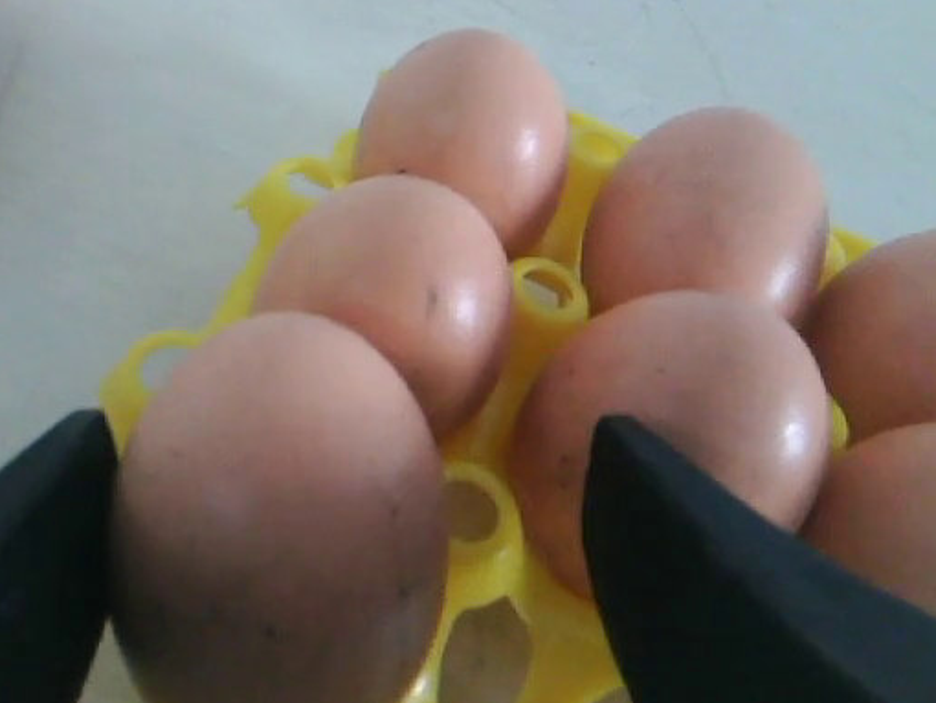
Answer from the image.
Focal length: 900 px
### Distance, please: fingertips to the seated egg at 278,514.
30 millimetres

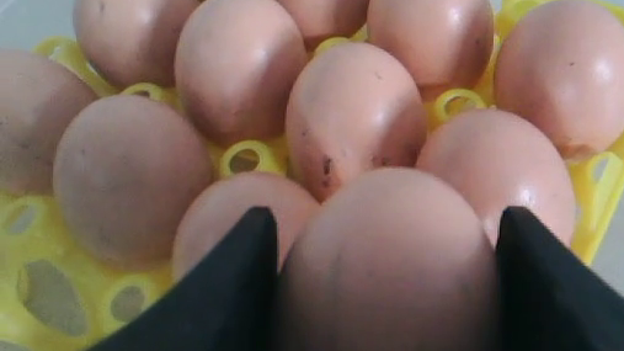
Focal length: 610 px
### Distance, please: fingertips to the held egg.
29 millimetres

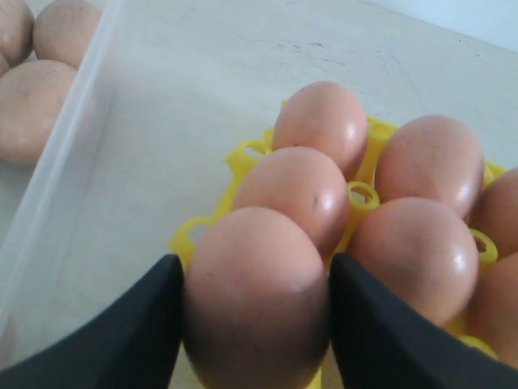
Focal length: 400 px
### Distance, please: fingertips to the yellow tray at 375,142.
77 millimetres

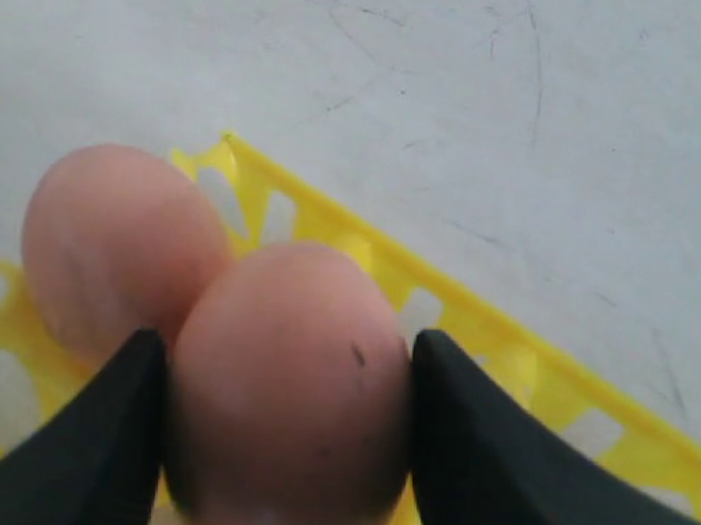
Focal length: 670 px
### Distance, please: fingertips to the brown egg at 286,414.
27 millimetres

